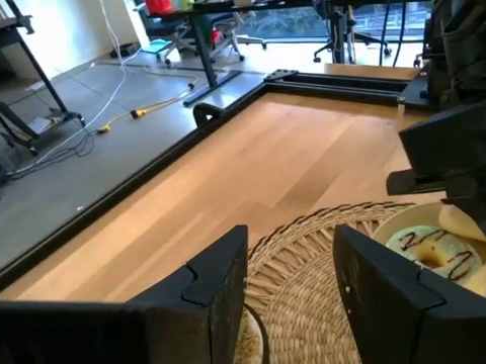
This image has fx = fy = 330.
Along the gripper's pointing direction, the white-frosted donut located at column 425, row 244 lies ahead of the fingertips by 17.7 centimetres.
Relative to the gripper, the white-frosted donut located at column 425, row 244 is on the right.
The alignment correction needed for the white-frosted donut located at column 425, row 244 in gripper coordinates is 15.2 centimetres to the right and 10.3 centimetres down.
